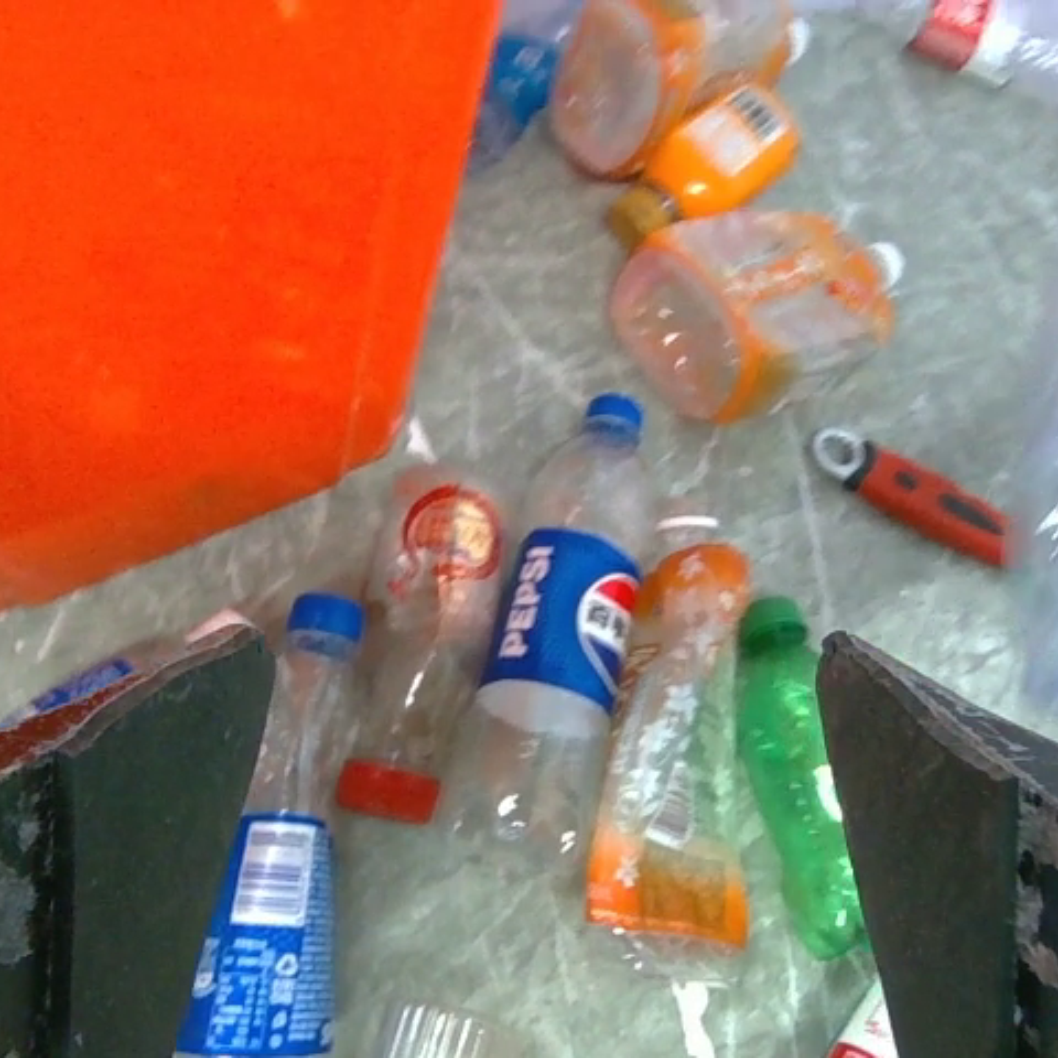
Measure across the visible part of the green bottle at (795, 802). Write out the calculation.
Actual size ≈ 16.0 cm
Opposite edges: (760, 598), (822, 958)
Apparent size = √((822 − 760)² + (958 − 598)²) = 365 px
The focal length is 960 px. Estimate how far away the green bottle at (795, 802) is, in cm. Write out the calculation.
Depth = focal length × actual size ÷ apparent size = 960 × 16.0 ÷ 365 = 42.1 cm
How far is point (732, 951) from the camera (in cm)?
38.7
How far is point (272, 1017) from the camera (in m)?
0.31
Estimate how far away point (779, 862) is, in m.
0.43
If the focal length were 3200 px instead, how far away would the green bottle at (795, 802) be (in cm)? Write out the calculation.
Depth = focal length × actual size ÷ apparent size = 3200 × 16.0 ÷ 365 = 140.3 cm
